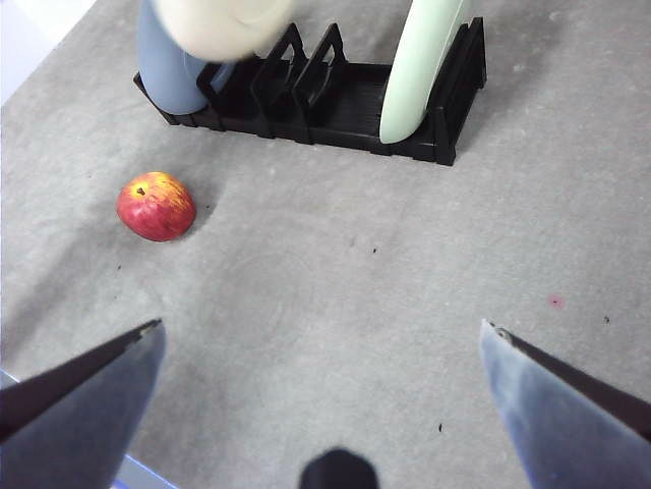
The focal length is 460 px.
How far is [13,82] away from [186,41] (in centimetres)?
63.2

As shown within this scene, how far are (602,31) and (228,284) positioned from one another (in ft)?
1.545

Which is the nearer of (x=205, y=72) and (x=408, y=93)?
(x=408, y=93)

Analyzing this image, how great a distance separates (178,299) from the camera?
47.7 cm

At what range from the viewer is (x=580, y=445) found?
75 mm

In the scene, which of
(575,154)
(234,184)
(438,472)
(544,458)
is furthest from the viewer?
(234,184)

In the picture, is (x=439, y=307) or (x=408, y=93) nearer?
(x=408, y=93)

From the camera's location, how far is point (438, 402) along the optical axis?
13.99 inches

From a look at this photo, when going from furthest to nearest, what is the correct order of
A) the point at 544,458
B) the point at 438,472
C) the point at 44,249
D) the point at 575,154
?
the point at 44,249 → the point at 575,154 → the point at 438,472 → the point at 544,458

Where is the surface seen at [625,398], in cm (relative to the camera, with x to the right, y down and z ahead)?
(4.7, 2.5, 7.4)

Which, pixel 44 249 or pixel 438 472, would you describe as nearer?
pixel 438 472

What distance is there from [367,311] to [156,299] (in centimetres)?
23.2

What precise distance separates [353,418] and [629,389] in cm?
20.0

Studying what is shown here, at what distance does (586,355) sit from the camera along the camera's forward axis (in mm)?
340

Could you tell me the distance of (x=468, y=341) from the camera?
0.370 m

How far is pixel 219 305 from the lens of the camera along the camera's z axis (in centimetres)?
45.7

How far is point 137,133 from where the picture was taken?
0.644 metres

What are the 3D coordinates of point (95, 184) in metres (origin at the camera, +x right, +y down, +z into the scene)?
(-0.318, -0.078, 0.615)

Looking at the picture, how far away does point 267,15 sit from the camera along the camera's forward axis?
0.406 m

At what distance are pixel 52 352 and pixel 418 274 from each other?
0.398 meters

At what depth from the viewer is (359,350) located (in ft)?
1.290

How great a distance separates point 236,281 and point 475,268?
232 mm

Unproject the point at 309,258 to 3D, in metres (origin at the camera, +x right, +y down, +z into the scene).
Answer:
(-0.024, 0.015, 0.453)
